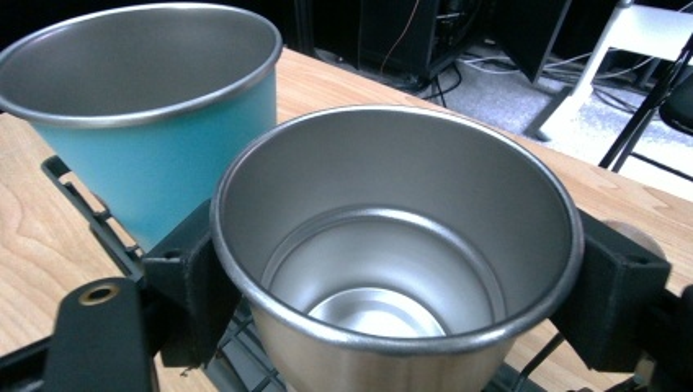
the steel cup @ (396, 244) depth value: 12.4 centimetres.
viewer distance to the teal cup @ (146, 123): 8.7 centimetres.
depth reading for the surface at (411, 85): 161.4 centimetres.
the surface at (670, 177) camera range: 116.3 centimetres.
